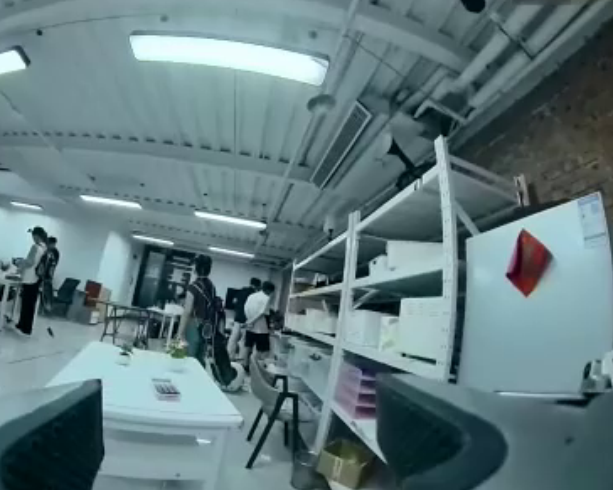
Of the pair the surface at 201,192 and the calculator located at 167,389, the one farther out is the surface at 201,192.
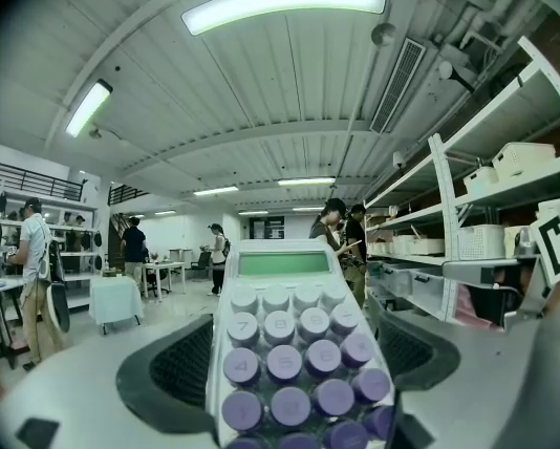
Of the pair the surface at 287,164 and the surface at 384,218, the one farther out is the surface at 287,164.
